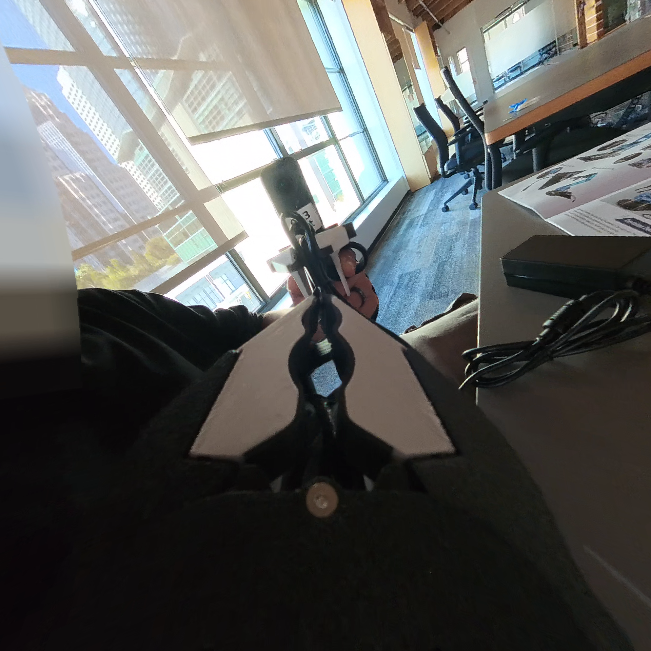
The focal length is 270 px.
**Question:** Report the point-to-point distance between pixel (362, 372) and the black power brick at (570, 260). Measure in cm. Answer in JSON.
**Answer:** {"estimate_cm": 24.0}

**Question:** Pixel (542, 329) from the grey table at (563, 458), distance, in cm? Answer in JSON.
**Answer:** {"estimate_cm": 11.2}

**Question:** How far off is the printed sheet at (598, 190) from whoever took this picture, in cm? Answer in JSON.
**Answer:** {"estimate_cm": 33.9}

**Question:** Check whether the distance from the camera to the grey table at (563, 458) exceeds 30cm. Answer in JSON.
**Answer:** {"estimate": false}

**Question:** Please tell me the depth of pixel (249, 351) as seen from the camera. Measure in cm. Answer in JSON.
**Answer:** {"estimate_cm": 9.5}

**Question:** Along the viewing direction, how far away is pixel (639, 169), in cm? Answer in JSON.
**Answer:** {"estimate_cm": 32.7}

